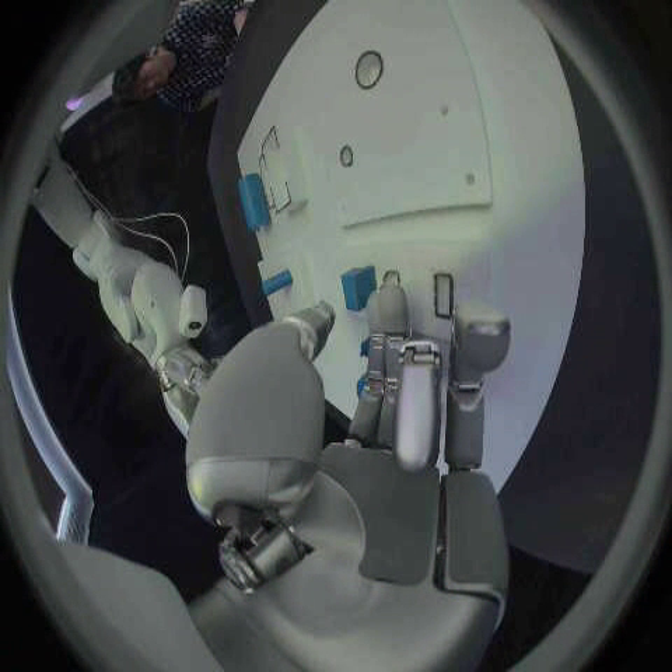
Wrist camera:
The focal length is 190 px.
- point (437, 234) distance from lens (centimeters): 9.7
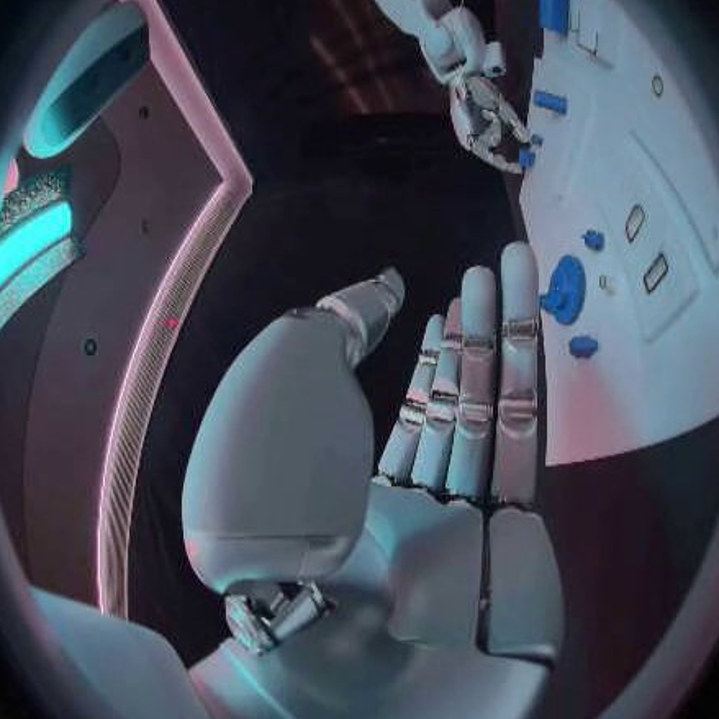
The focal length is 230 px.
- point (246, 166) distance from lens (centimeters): 142.4
